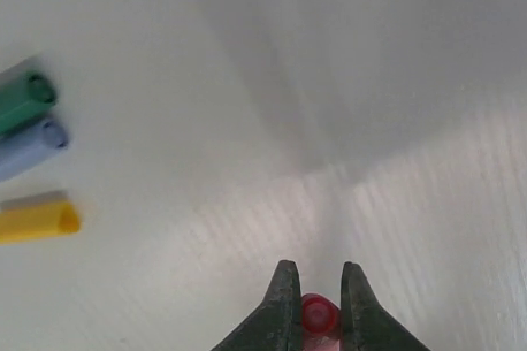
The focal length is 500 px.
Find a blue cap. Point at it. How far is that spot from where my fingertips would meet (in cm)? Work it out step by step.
Where the fingertips would meet: at (324, 270), depth ~ 14.9 cm
Blue cap: at (22, 150), depth ~ 15.8 cm
Forward = object depth - fingertip depth = 15.8 - 14.9 = 0.9 cm
Right of the fingertips ~ -9.7 cm
Down from the fingertips ~ -3.7 cm
Distance = sqrt(forward**2 + right**2 + down**2) = sqrt(0.9**2 + (-9.7)**2 + (-3.7)**2) = 10.4 cm
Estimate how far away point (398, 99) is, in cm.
14.9
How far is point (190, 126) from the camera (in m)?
0.16
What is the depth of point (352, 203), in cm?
17.0
